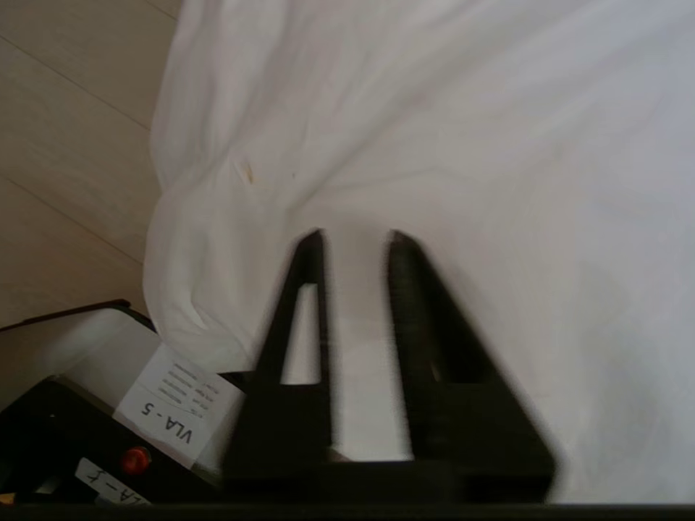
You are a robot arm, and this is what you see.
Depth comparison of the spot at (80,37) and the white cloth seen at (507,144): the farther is the spot at (80,37).
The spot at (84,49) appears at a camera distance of 81 cm.
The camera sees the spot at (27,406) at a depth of 49 cm.
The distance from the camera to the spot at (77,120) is 78 cm.
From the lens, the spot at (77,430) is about 49 cm away.
